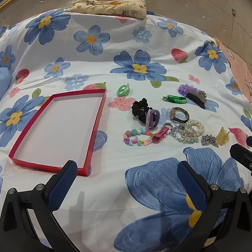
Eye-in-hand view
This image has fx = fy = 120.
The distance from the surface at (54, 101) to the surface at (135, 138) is 332 mm.
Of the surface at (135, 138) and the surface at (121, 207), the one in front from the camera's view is the surface at (121, 207).
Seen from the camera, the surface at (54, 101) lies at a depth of 379 mm.
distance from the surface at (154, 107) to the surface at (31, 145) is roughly 356 mm
